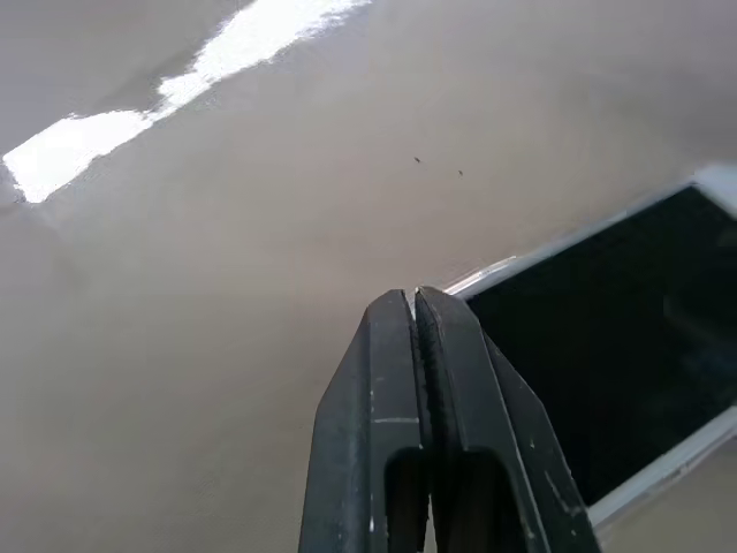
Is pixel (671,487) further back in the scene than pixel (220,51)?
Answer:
no
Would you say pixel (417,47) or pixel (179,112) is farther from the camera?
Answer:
pixel (417,47)
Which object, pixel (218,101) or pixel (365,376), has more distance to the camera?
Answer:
pixel (218,101)
